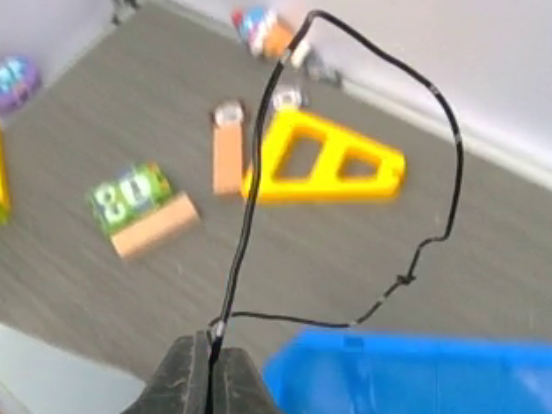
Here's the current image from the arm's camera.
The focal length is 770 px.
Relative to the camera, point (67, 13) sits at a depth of 0.86 m.
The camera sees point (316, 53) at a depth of 0.74 m.
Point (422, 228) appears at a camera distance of 0.61 m.
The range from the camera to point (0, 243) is 0.68 m.
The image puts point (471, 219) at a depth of 0.60 m.
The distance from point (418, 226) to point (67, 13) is 0.48 m.
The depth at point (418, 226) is 0.61 m.
